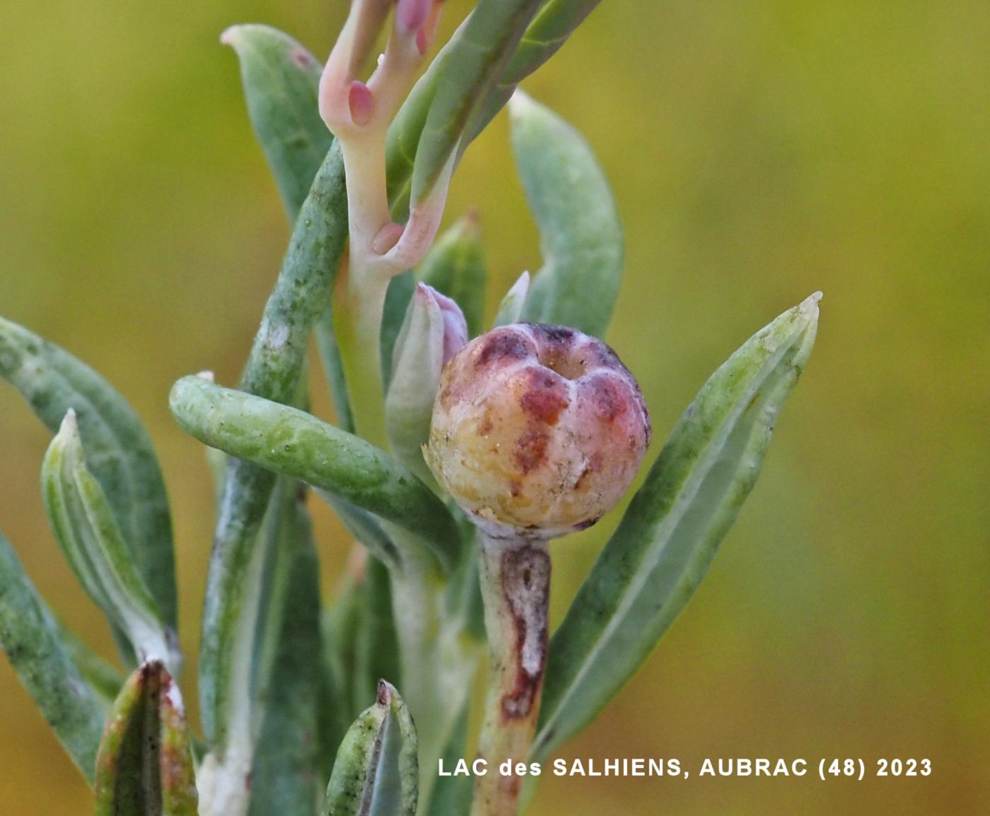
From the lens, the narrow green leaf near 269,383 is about 4.4 centimeters away.
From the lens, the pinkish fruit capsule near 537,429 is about 3.9 centimeters away.
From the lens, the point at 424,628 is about 4.9 centimeters away.
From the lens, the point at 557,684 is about 4.6 centimeters away.
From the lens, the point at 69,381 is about 4.7 centimeters away.
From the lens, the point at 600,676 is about 4.7 centimeters away.
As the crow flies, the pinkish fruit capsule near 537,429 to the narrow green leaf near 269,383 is 0.9 centimeters.
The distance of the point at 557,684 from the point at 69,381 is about 1.7 centimeters.
